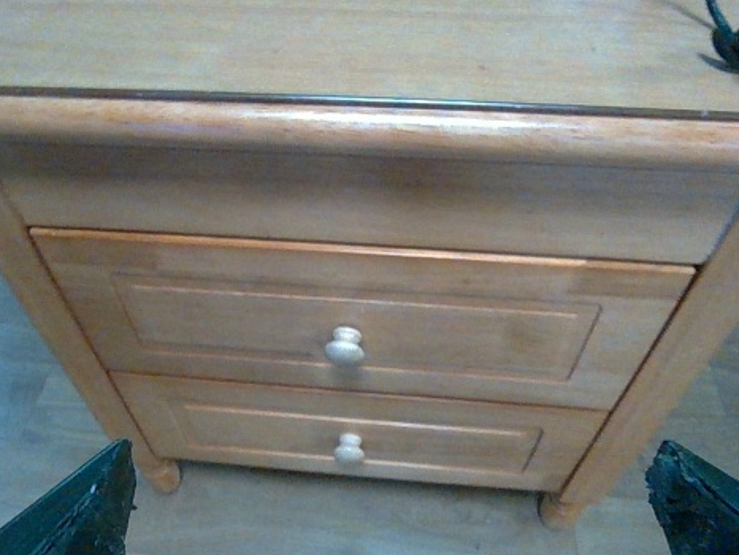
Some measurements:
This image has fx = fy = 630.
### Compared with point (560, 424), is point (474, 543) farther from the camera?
Yep.

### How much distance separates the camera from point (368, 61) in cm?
29.3 cm.

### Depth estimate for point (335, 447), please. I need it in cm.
52.2 cm.

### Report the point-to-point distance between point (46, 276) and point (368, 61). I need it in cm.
23.5 cm.

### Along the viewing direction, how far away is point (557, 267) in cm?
33.9 cm.

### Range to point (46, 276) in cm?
37.5 cm.

